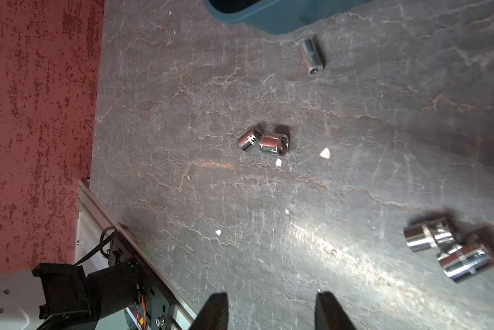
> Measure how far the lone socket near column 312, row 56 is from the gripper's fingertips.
I'd put it at 17.5 centimeters.
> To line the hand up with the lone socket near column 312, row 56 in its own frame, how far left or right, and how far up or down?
Move 3.5 centimeters to the right and 6.8 centimeters up.
